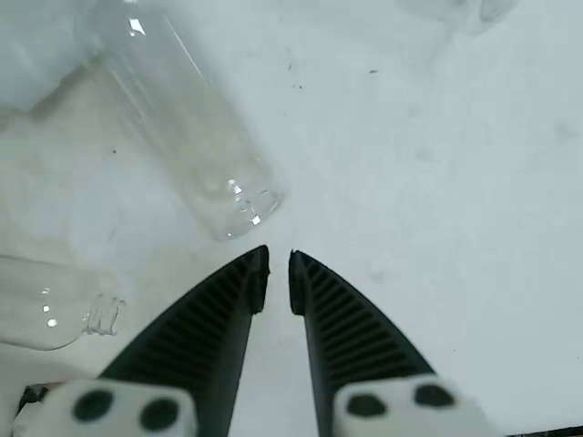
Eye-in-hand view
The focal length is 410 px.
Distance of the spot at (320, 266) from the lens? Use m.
That's 0.127 metres.

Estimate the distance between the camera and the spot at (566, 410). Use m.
The spot at (566, 410) sits about 0.248 metres away.

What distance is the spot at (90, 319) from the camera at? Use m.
The spot at (90, 319) sits about 0.228 metres away.

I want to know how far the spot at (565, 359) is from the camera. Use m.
I'd estimate 0.232 metres.

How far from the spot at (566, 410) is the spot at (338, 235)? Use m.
They're about 0.184 metres apart.

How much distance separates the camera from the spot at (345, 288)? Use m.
Estimated at 0.116 metres.

